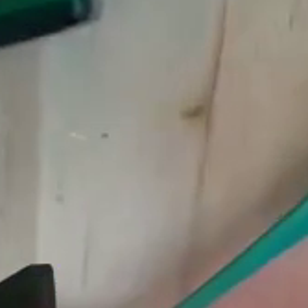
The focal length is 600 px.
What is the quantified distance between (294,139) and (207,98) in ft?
0.085

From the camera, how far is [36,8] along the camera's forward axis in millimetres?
127

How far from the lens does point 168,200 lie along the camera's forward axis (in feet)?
0.544

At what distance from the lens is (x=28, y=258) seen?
0.171m

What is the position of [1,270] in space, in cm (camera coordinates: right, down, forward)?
(-4.4, 3.3, 17.2)

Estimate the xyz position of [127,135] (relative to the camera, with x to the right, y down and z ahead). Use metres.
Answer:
(-0.007, -0.005, 0.162)

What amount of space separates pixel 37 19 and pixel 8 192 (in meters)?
0.057

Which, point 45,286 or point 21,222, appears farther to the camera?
point 21,222

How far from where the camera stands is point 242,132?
0.161 m

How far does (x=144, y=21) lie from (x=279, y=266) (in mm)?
77

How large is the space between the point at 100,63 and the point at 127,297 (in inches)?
2.63

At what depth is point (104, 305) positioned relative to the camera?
17.3cm

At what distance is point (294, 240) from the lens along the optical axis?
159 mm

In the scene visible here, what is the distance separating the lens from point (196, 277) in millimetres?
171

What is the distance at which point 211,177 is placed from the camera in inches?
6.47

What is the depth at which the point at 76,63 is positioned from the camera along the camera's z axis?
0.158m

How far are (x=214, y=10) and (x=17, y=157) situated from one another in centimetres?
6.5

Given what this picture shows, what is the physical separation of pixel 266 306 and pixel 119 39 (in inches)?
3.39

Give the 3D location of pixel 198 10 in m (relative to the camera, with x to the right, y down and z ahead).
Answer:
(0.011, -0.036, 0.155)
